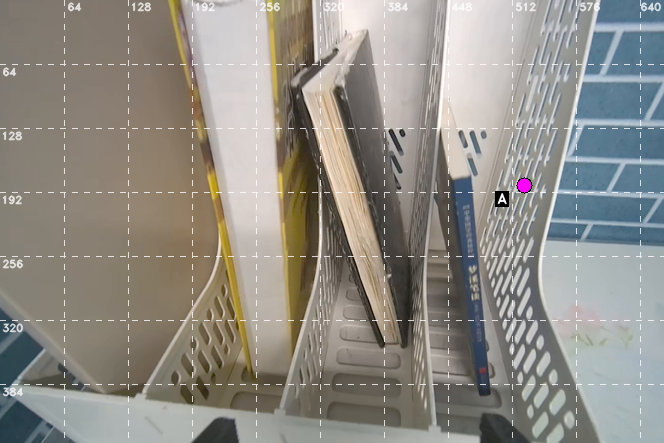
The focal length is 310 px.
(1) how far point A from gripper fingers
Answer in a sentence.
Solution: Right now, point A is 9 inches from the gripper tips.
